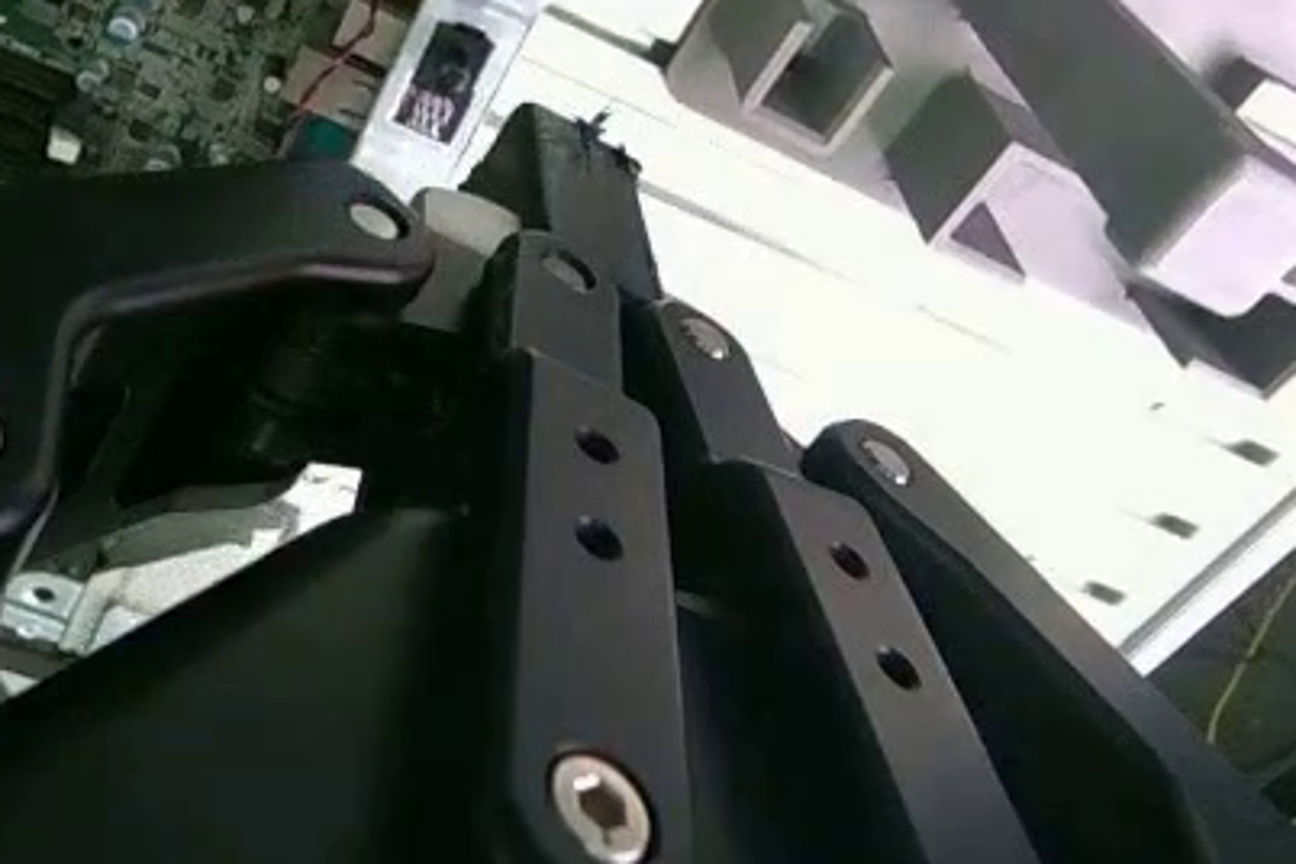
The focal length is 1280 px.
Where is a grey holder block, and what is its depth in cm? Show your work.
Pixel: (1213, 211)
Edge pixels: (1070, 166), (1174, 56)
Span in pixels = sqrt((1174 - 1070)^2 + (166 - 56)^2) = 151 px
True span: about 3.0 cm
Distance = focal length * true span / span in pixels = 1280 * 3.0 / 151 = 25.4 cm
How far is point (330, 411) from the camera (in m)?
0.11
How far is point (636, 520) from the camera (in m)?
0.09
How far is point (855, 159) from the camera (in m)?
0.39
